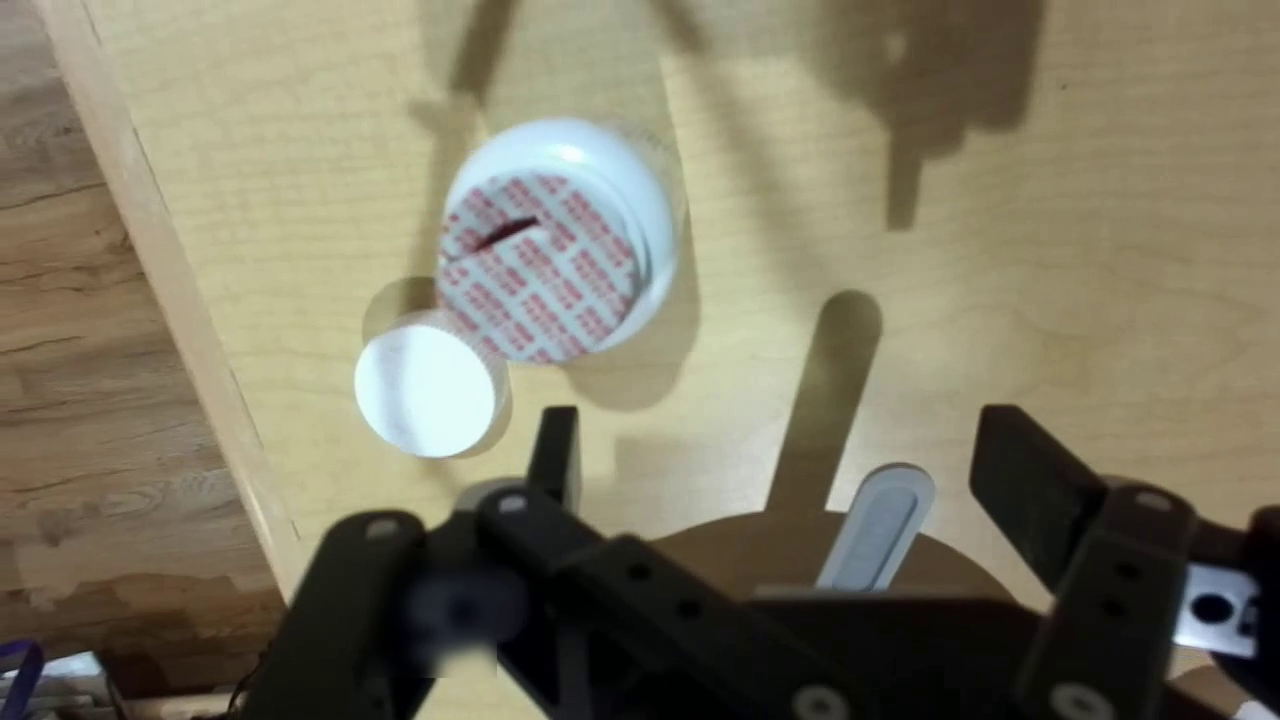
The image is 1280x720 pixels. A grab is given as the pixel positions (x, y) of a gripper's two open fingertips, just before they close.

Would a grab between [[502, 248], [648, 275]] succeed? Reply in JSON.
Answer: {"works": false, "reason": "too_narrow"}

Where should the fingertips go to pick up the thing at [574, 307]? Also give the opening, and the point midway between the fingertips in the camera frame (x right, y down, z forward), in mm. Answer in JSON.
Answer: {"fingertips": [[448, 107], [693, 339]], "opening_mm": 72, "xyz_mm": [-15, -29, 160]}

